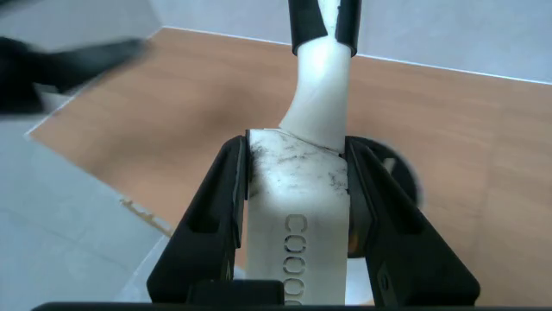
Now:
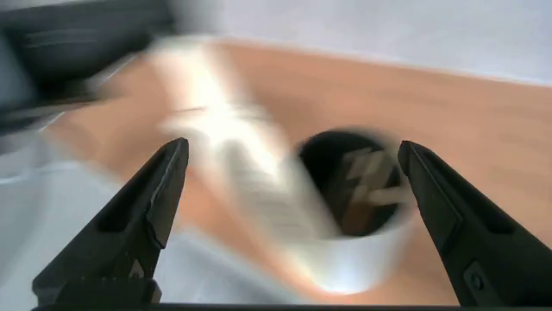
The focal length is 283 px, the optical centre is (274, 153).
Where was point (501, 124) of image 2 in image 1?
[521, 125]
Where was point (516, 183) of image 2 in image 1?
[537, 188]
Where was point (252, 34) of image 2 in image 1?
[258, 28]
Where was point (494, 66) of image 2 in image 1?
[514, 63]
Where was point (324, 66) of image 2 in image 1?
hidden
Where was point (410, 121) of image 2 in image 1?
[423, 120]
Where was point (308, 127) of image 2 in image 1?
hidden
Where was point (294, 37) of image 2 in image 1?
hidden
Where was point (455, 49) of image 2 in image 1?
[473, 45]
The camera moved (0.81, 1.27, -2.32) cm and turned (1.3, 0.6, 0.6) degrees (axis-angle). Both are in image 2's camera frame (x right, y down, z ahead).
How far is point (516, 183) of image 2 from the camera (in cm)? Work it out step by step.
Match in image 1: (537, 188)
Lens distortion: small
Corrected for the turn = (537, 188) rotated by (-1.3, -0.6, -0.6) degrees = (533, 191)
Parallax in x = 533 - 516 = 17 px
Pixels from centre = 533 - 274 = 259 px
Depth = (focal length × move right - pixels from centre × move ahead) / parallax = (283 × 0.81 - 259 × (-2.32)) / 17 = (229.23 - (-600.88)) / 17 = 830.11 / 17 = 48.8 cm
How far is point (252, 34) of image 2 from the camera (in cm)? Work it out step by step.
Match in image 1: (258, 28)
Lens distortion: small
Corrected for the turn = (258, 28) rotated by (-1.3, -0.6, -0.6) degrees = (254, 36)
Parallax in x = 254 - 252 = 2 px, too small to triangulate
Estimated depth ≈ 91.9 cm
